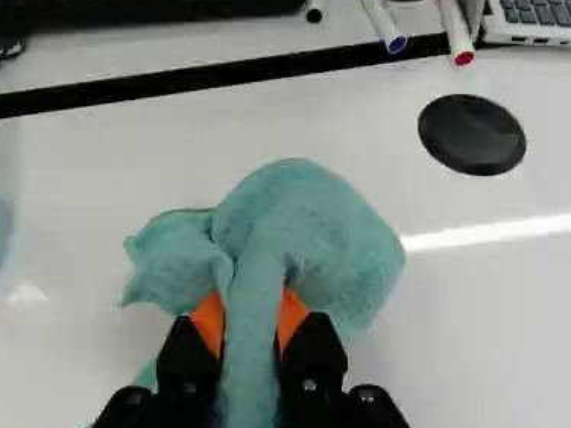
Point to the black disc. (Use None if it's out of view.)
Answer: (x=471, y=132)
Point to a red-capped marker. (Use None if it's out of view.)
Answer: (x=456, y=14)
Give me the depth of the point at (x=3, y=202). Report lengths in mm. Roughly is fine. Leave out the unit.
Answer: 279
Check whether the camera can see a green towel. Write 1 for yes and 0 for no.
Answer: 1
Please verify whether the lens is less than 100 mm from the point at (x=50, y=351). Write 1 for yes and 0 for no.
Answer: 0
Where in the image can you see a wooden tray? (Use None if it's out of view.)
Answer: None
